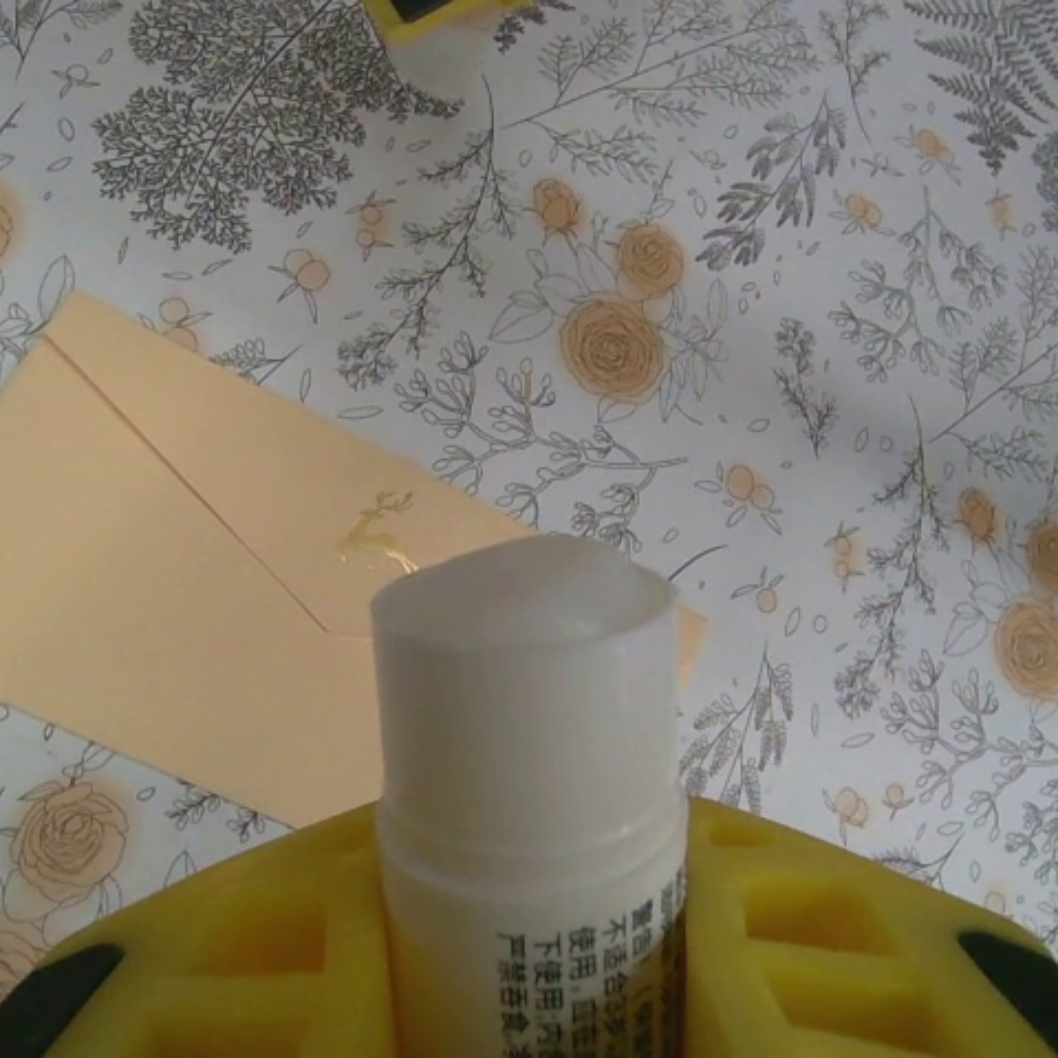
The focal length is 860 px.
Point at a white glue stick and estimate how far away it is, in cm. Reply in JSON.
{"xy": [521, 728], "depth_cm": 5.6}
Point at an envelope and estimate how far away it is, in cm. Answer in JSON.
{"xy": [142, 596], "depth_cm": 23.6}
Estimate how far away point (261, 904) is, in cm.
7.2
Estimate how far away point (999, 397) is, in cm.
35.4
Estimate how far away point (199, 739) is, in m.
0.233
